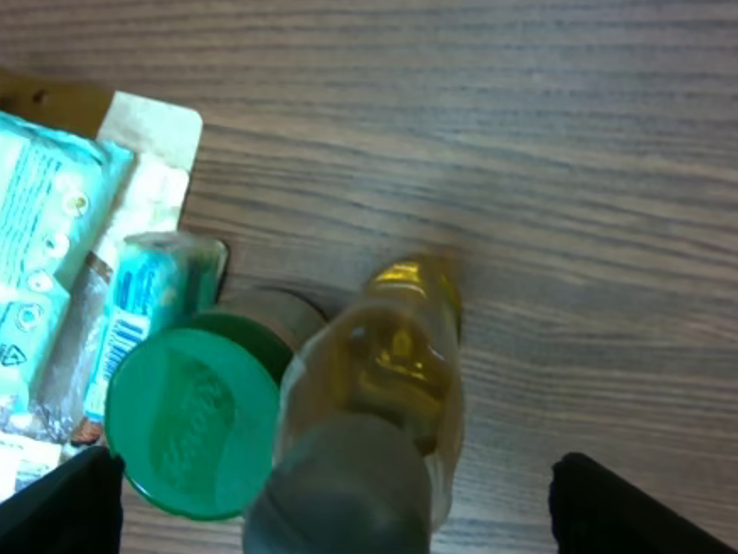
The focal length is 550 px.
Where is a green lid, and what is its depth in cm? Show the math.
Location: (193, 392)
Opposite edges: (178, 513), (202, 332)
Apparent size = sqrt((202 - 178)**2 + (513 - 332)**2) = 183 px
Real size ~ 6.2 cm
Distance from the camera = focal length * real size / apparent size = 550 * 6.2 / 183 = 18.6 cm
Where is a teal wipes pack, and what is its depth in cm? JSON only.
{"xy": [5, 203], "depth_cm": 22.8}
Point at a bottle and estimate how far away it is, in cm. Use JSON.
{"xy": [347, 514], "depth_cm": 8.2}
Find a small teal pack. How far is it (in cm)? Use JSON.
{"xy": [171, 269], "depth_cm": 20.8}
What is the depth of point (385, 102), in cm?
23.3
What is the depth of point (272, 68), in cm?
23.9
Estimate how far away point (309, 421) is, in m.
0.105
